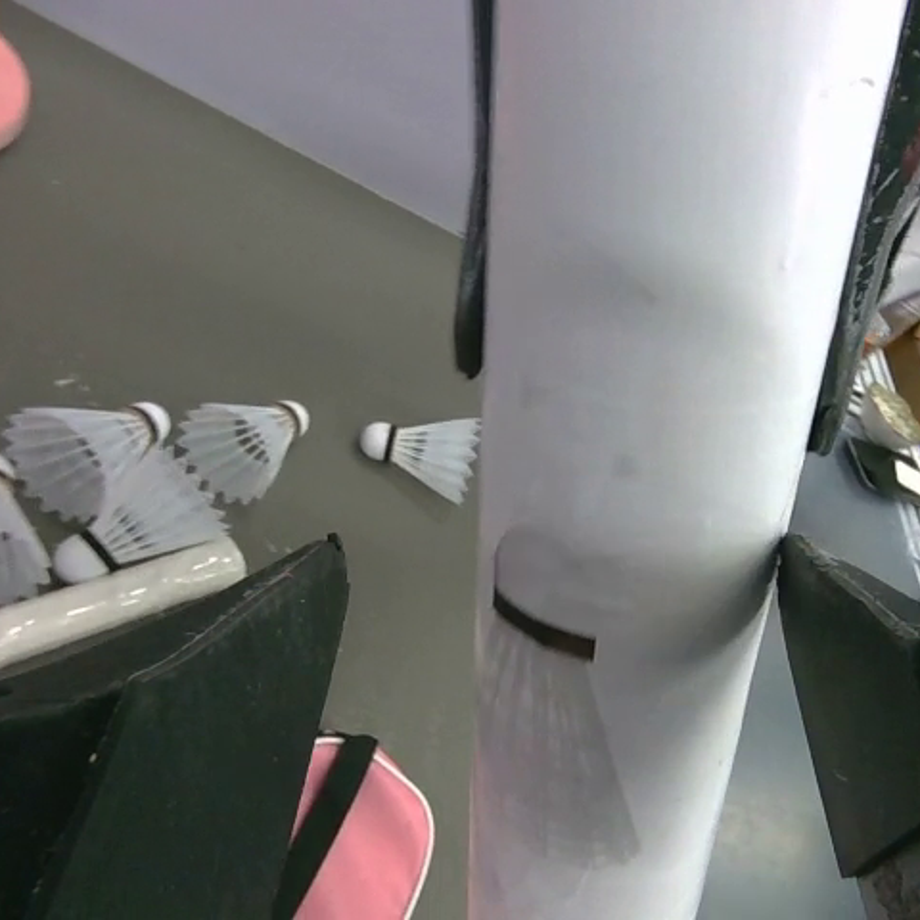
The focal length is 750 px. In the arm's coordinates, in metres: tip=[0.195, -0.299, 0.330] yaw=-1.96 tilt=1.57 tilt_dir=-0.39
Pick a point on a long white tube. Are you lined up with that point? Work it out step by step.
Long white tube: at (681, 144)
Going straight down, the gripper lands at: (556, 557)
Error right in the picture ≈ -0.021 m (measured in the arm's xy plane; from this camera angle, the point appears right of the landing spot)
Error up in the picture ≈ 0.022 m
Picture right, in the arm's axes = (cos(yaw), sin(yaw)) = (cos(-1.96), sin(-1.96)) = (-0.379, -0.925)
Picture up, in the arm's axes = (-sin(yaw), cos(yaw)) = (0.925, -0.379)
Move = error right × picture right + error up × picture up = -0.021 × (-0.379, -0.925) + 0.022 × (0.925, -0.379) = (0.028, 0.011) m
New position = tip + move = (0.195, -0.299) + (0.028, 0.011) = (0.223, -0.288) m
Distance to move = √(0.028² + 0.011²) = 0.030 m
Lined up (within 0.02 m)? 0.030 ≥ 0.02, so no
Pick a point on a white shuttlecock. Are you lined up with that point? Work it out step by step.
White shuttlecock: at (68, 451)
Going straight down, the gripper lands at: (556, 557)
Error right in the picture ≈ -0.144 m
Error up in the picture ≈ 0.173 m
Picture right, in the arm's axes = (cos(yaw), sin(yaw)) = (cos(-1.96), sin(-1.96)) = (-0.379, -0.925)
Picture up, in the arm's axes = (-sin(yaw), cos(yaw)) = (0.925, -0.379)
Move = error right × picture right + error up × picture up = -0.144 × (-0.379, -0.925) + 0.173 × (0.925, -0.379) = (0.215, 0.068) m
New position = tip + move = (0.195, -0.299) + (0.215, 0.068) = (0.410, -0.231) m
Distance to move = √(0.215² + 0.068²) = 0.225 m
Lined up (within 0.02 m)? 0.225 ≥ 0.02, so no
